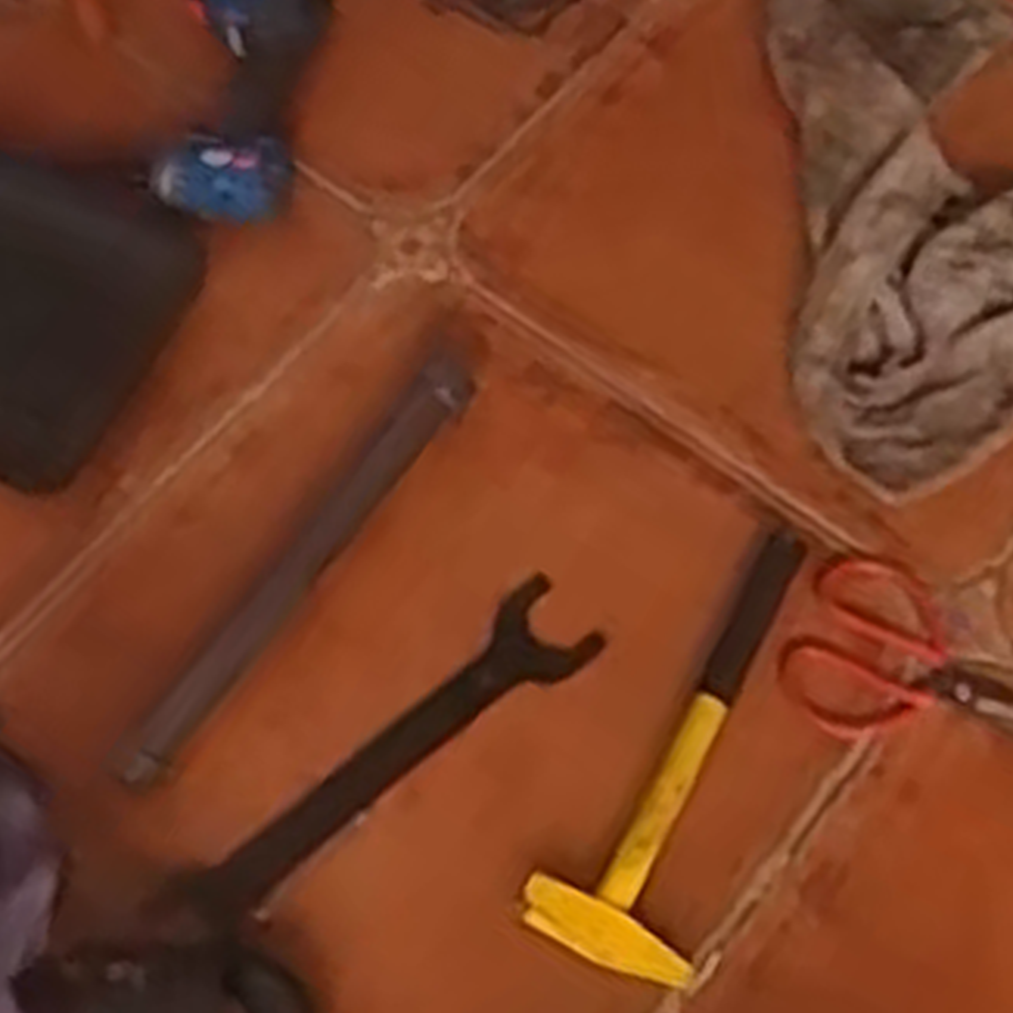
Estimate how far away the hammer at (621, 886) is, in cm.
120.9
